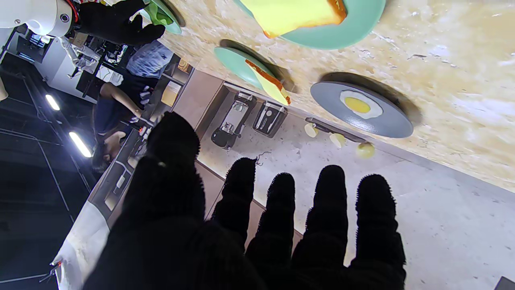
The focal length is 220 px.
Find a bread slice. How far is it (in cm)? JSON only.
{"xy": [281, 15], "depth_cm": 23.2}
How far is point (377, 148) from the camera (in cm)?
57.9
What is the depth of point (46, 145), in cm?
354.8
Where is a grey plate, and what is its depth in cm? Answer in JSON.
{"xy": [390, 125], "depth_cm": 37.6}
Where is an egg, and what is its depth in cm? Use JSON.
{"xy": [360, 104], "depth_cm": 37.3}
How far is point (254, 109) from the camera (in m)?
0.78
